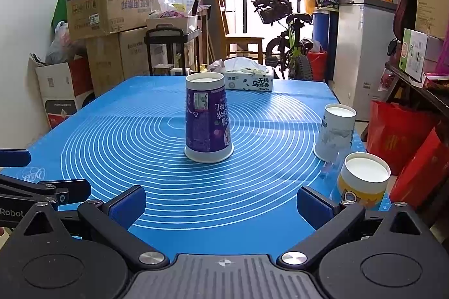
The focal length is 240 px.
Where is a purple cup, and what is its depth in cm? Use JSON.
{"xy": [207, 119], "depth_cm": 34.5}
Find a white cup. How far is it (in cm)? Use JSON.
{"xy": [335, 132], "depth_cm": 34.2}
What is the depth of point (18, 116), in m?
1.018
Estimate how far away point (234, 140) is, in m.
0.433
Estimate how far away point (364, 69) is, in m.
1.308
